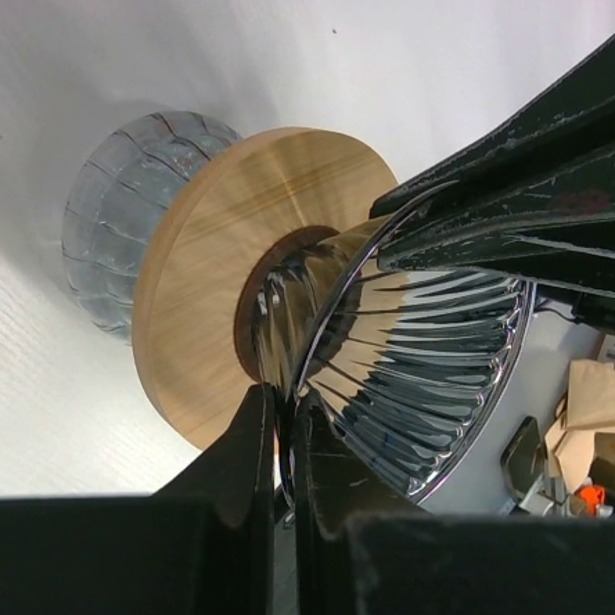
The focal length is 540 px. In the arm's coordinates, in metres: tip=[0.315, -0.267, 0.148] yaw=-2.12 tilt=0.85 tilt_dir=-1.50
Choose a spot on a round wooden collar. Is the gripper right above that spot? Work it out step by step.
Round wooden collar: at (288, 180)
Where the gripper would land: (223, 368)
Gap right in the image: about 0.025 m
Gap up in the image: about 0.054 m
Image right, in the arm's axes = (cos(yaw), sin(yaw)) = (cos(-2.12), sin(-2.12)) = (-0.522, -0.853)
Image up, in the arm's axes = (-sin(yaw), cos(yaw)) = (0.853, -0.522)
Move = gap right * image right + gap up * image up = 0.025 * (-0.522, -0.853) + 0.054 * (0.853, -0.522) = (0.033, -0.050) m
Target = tip + move = (0.315, -0.267) + (0.033, -0.050) = (0.348, -0.317) m
Distance to move = sqrt(0.033^2 + (-0.050)^2) = 0.060 m
Lined up (within 0.02 m)? 0.060 >= 0.02, so no
